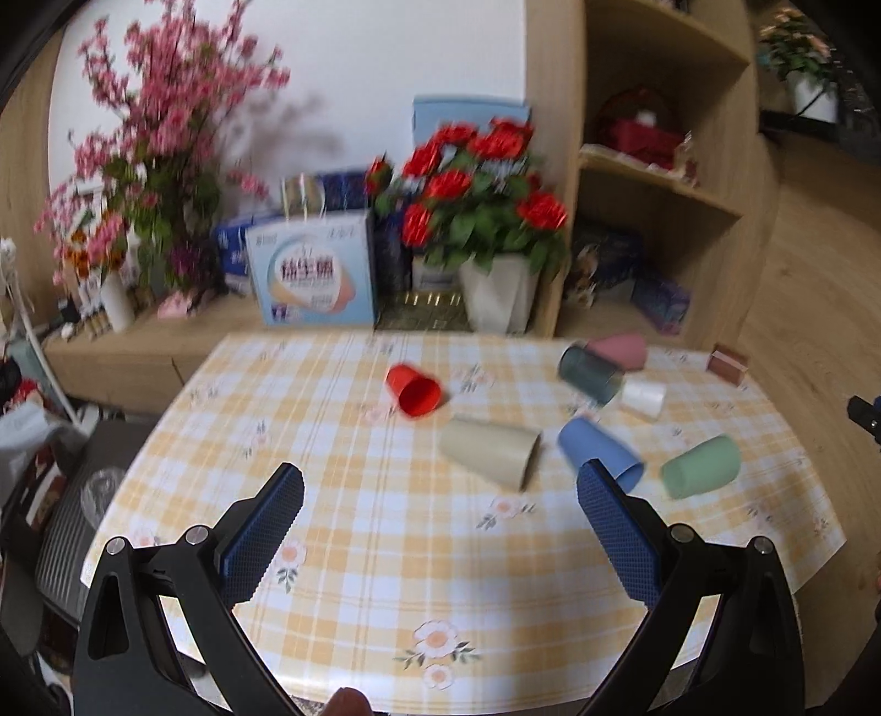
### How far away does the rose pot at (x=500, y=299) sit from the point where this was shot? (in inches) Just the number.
24.3

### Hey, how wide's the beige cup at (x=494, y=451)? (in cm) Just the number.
6.1

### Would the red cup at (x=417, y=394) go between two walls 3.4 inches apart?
Yes

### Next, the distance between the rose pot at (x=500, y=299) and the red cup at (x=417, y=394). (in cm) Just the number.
25.7

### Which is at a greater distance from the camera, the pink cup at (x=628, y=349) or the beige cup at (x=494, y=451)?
pink cup

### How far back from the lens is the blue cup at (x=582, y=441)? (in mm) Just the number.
365

